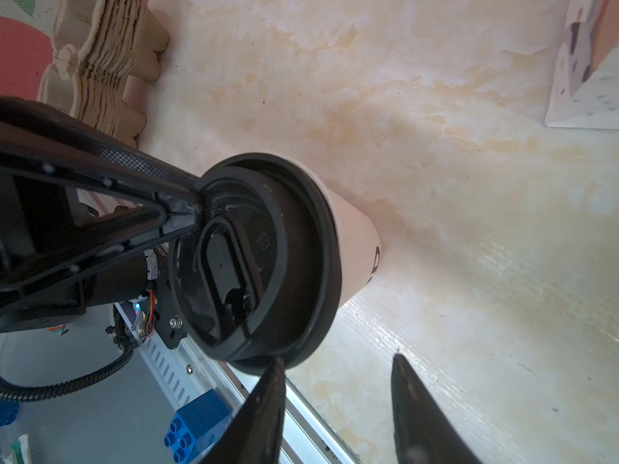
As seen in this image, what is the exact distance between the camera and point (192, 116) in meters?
0.329

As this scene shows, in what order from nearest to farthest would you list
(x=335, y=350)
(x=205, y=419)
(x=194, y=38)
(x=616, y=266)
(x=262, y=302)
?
(x=262, y=302), (x=616, y=266), (x=335, y=350), (x=205, y=419), (x=194, y=38)

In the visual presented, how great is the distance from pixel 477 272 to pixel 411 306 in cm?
5.2

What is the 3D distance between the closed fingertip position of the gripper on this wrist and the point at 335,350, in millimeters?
134

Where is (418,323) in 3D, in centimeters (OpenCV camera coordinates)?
(8.1, 6.3, 18.7)

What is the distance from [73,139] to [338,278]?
12.8cm

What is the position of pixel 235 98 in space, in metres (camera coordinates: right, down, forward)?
(-0.080, -0.139, 0.293)

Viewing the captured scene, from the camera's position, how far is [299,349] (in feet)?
0.326

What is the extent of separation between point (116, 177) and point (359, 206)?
0.157m

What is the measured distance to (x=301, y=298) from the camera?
9.5 centimetres

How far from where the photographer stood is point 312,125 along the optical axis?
0.240 meters

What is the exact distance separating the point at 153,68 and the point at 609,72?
441mm

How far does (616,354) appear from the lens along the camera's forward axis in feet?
0.429

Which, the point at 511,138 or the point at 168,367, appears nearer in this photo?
the point at 511,138

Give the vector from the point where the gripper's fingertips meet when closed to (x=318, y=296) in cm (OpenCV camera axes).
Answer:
(-0.6, -2.4, 0.2)

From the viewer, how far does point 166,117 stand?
0.355 metres

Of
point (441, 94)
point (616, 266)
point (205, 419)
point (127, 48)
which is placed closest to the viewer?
point (616, 266)

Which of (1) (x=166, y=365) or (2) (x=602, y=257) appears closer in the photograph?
(2) (x=602, y=257)

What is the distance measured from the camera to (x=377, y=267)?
0.201 metres

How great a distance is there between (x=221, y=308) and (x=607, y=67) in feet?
0.592

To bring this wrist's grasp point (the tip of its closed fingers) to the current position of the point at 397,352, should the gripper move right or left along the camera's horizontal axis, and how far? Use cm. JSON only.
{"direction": "right", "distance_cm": 5.8}

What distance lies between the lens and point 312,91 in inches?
9.48

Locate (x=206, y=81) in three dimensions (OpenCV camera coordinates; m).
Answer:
(-0.121, -0.169, 0.318)

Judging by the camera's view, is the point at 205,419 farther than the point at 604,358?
Yes

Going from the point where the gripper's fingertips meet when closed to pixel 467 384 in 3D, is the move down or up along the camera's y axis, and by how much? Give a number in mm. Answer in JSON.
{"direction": "down", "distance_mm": 50}

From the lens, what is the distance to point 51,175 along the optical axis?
9.7cm

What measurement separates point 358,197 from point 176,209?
0.138 m
